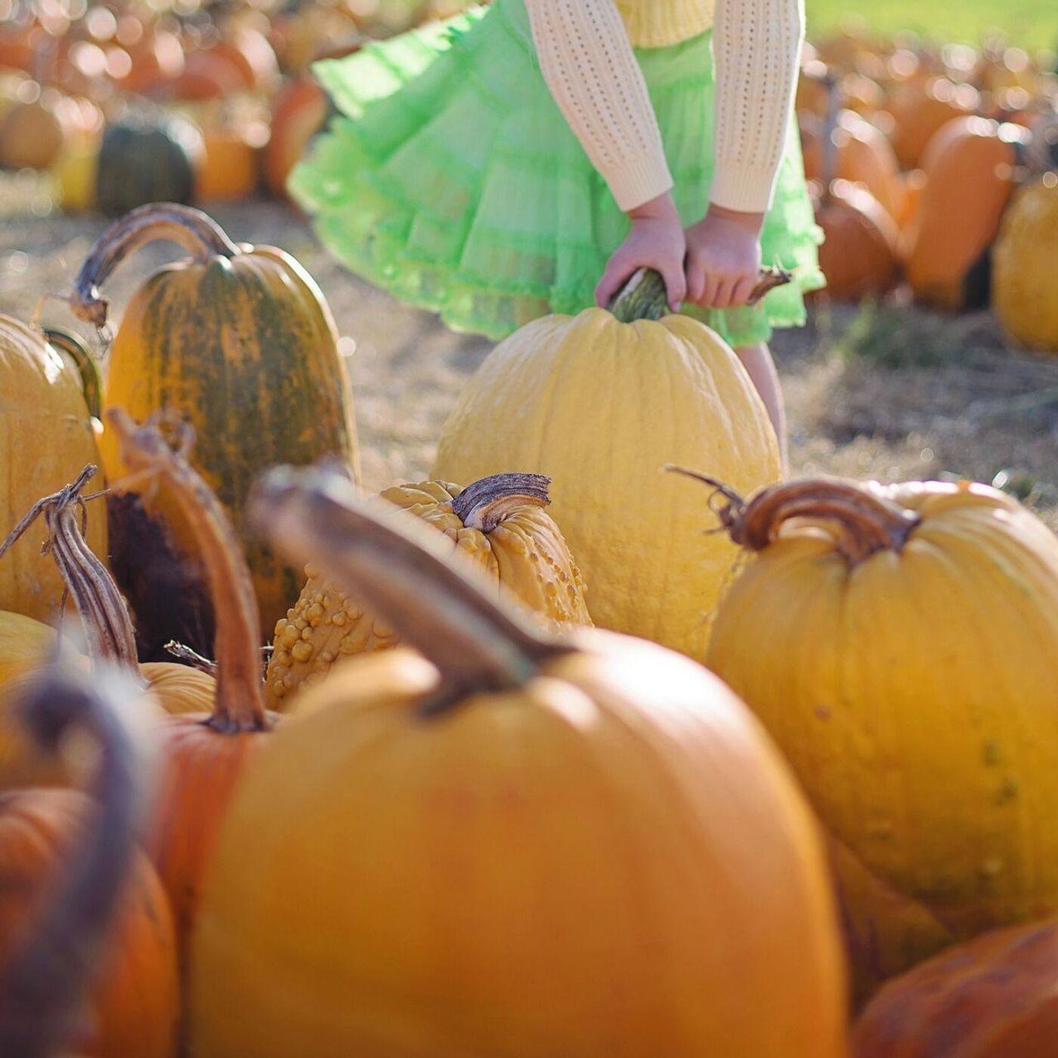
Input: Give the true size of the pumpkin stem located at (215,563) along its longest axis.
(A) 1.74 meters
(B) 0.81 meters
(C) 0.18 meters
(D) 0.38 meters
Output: C
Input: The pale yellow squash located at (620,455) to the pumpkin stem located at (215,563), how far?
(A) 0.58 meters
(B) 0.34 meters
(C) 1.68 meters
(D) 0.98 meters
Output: A
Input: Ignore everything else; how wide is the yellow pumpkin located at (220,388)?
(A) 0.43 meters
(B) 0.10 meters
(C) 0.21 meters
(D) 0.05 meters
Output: C
